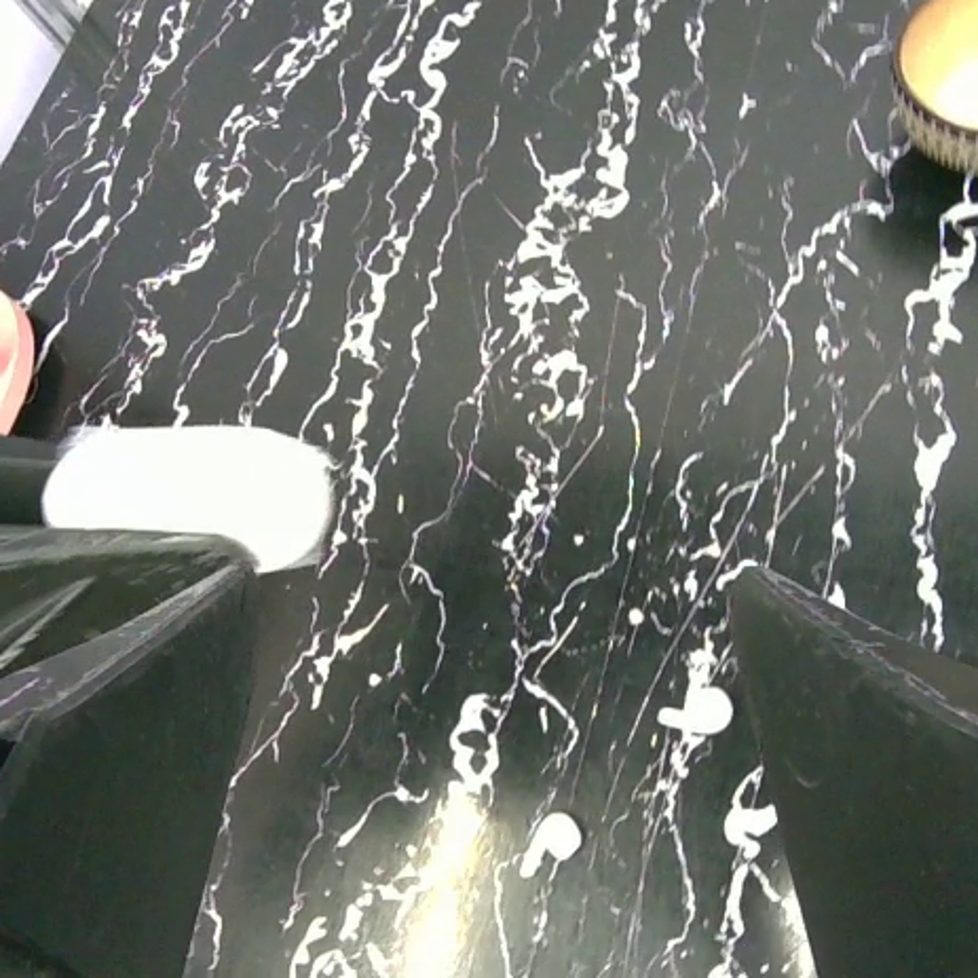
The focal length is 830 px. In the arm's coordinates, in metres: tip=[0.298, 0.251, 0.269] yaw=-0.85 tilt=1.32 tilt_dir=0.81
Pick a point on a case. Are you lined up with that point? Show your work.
Case: pixel (195, 493)
Where the gripper would land if lowered vertically: (681, 752)
Gap right in the image ≈ -0.079 m
Gap up in the image ≈ 0.036 m
Image right, in the arm's axes = (cos(yaw), sin(yaw)) = (cos(-0.85), sin(-0.85)) = (0.660, -0.751)
Image up, in the arm's axes = (-sin(yaw), cos(yaw)) = (0.751, 0.660)
Move = gap right × image right + gap up × image up = -0.079 × (0.660, -0.751) + 0.036 × (0.751, 0.660) = (-0.025, 0.083) m
Goal = tip + move = (0.298, 0.251) + (-0.025, 0.083) = (0.273, 0.334) m
Distance to move = √((-0.025)² + 0.083²) = 0.087 m
Lined up (within 0.02 m)? 0.087 ≥ 0.02, so no
